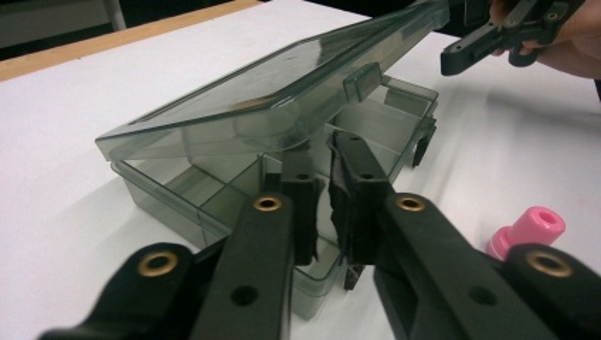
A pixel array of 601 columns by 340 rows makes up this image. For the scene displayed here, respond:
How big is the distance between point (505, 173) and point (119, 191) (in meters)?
0.279

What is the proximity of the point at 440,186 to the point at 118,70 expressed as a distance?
32.5 cm

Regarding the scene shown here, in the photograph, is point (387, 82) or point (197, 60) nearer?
point (387, 82)

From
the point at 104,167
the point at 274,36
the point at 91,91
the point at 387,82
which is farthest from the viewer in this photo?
the point at 274,36

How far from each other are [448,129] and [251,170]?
0.676 ft

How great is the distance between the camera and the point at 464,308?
46 mm

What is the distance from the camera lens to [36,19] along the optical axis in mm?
1277

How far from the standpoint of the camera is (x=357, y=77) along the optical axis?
0.355 ft

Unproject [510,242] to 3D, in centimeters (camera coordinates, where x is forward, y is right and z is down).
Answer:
(16.7, 11.7, 4.0)

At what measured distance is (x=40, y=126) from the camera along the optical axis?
0.234m

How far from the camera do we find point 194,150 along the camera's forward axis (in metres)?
0.108

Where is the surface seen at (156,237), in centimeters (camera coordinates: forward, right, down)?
(17.0, -7.9, 3.8)

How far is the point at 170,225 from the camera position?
0.557 ft

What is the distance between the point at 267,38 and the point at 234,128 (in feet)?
1.216

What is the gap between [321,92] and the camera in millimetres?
95

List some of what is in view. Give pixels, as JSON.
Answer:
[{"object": "box", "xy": [213, 191]}]

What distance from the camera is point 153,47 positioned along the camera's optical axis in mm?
367

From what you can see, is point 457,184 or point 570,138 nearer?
point 457,184
